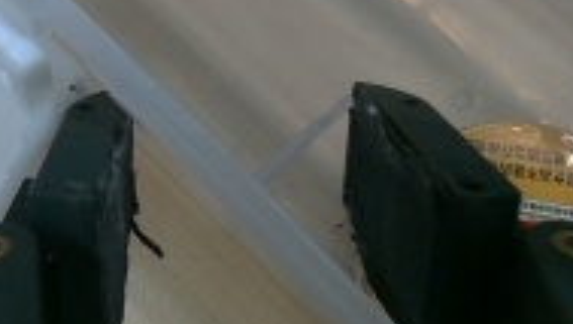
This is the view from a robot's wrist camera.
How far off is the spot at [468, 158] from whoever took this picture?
Roughly 8.6 centimeters.
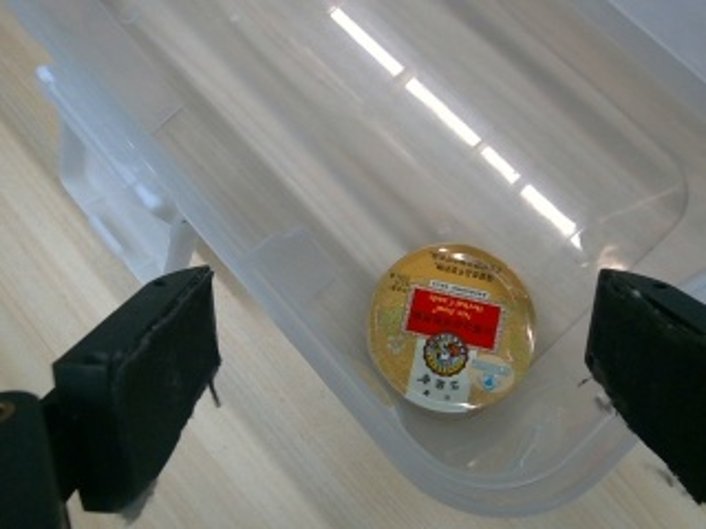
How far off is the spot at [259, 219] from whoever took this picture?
Roughly 23.7 centimeters.
